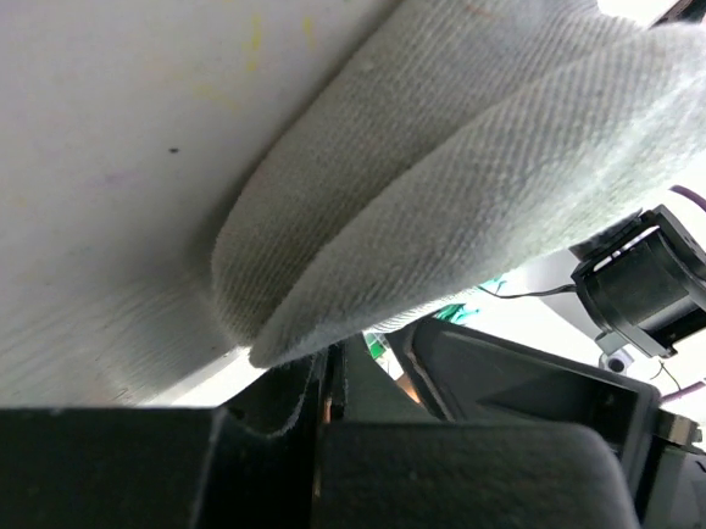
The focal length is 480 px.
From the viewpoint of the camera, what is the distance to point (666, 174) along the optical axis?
0.090m

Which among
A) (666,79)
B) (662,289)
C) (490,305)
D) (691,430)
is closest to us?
(666,79)

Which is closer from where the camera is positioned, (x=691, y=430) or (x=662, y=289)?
(x=691, y=430)

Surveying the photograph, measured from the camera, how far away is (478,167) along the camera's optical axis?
8.0 centimetres

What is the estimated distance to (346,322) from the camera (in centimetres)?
9.0

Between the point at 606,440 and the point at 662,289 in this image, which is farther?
the point at 662,289

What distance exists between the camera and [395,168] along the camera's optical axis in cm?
8.6

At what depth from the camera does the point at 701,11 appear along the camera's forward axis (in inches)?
6.35

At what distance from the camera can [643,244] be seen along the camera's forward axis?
346 mm

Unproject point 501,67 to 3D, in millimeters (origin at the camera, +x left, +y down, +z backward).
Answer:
(-26, -34, -82)

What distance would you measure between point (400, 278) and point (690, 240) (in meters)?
0.357

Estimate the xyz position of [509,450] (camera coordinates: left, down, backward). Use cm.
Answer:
(-1.1, 1.3, -3.2)

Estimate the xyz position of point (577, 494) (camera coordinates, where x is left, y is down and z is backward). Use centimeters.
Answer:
(-1.4, 1.5, -3.0)

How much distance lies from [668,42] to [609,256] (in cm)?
33.9

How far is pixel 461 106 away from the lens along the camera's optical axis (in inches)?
3.26

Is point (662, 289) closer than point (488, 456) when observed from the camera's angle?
No

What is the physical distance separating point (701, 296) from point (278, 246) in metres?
0.348

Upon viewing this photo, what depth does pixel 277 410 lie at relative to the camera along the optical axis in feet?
0.249

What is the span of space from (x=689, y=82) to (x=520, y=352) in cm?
10.9

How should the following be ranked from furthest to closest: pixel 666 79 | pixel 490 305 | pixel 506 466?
pixel 490 305 → pixel 666 79 → pixel 506 466

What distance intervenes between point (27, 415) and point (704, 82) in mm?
101

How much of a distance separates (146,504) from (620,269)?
0.388 metres

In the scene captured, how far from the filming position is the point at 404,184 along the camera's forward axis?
0.279 ft
